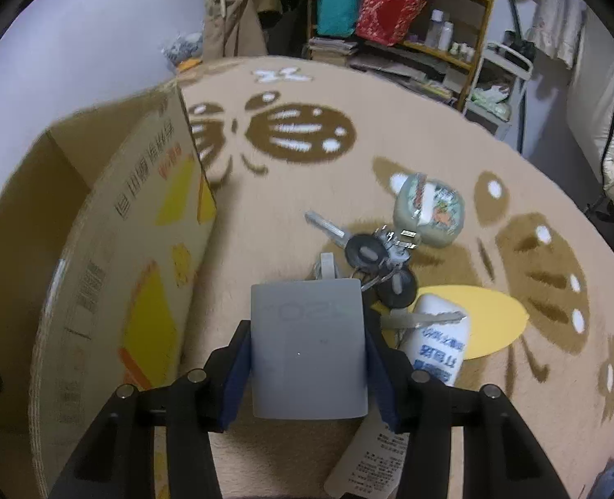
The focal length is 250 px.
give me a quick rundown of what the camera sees A black two-finger gripper is around a plain grey block over a tan surface with a brown and white flower pattern. Behind it are some small items, including white printed tubes, a yellow rounded piece and a greenish case, with an open cardboard box on the left. Shelves with assorted stuff are in the background.
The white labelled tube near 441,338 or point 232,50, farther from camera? point 232,50
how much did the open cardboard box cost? can't tell from the photo
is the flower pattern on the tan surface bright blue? no, it's brown with white dots
